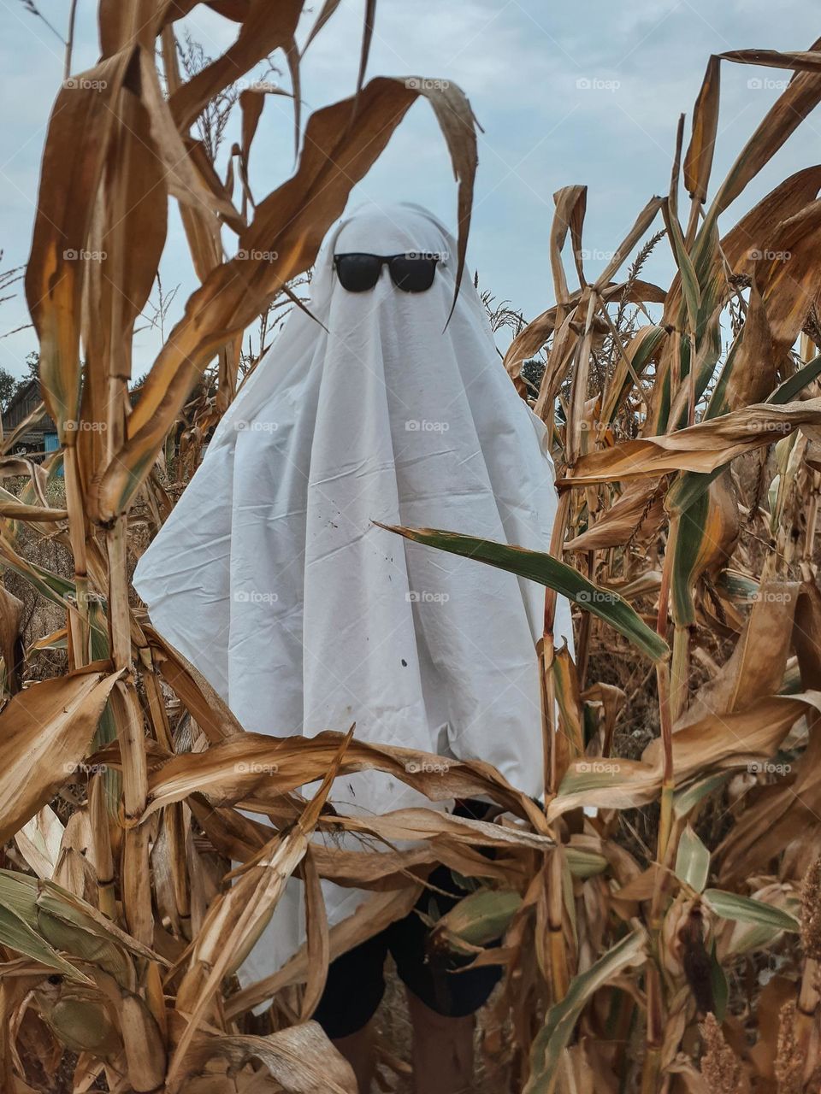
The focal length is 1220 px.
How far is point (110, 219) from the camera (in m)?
1.15
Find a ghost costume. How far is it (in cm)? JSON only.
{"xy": [352, 577], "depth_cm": 161.2}
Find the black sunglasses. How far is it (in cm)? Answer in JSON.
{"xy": [398, 267], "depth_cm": 165.5}
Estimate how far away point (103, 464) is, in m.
1.19
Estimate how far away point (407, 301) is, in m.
1.67
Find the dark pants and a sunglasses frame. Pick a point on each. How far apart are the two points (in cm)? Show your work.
Dark pants: pixel (411, 964), depth ≈ 168.1 cm
Sunglasses frame: pixel (390, 268), depth ≈ 166.3 cm
Gap in the image plane ≈ 95.3 cm
Depth gap = 168.1 - 166.3 = 1.8 cm
Distance = sqrt(gap in the image plane^2 + depth gap^2) = sqrt(95.3^2 + 1.8^2) = 95.3 cm
